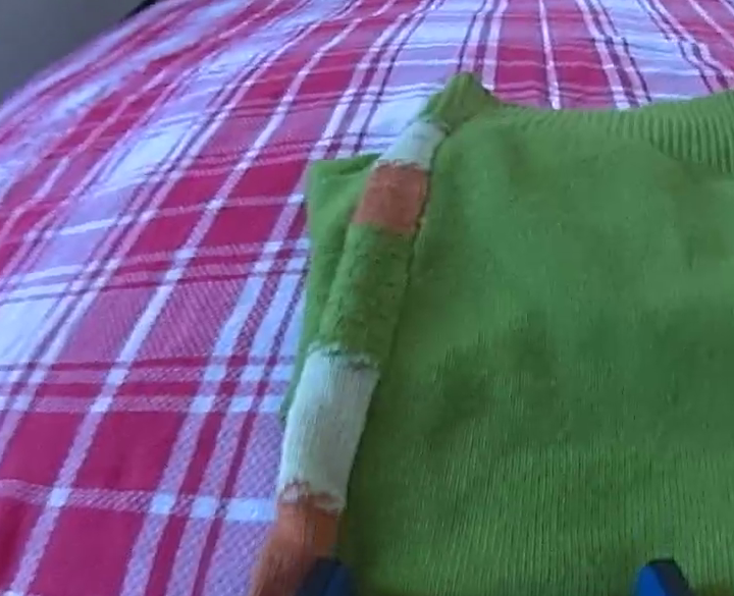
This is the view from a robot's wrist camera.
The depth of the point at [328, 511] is 129 millimeters.
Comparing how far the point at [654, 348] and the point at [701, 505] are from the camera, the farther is the point at [654, 348].
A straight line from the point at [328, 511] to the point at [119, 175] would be 297 millimeters long.
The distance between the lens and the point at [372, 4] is 623 millimeters.
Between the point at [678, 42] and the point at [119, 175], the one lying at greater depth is the point at [678, 42].
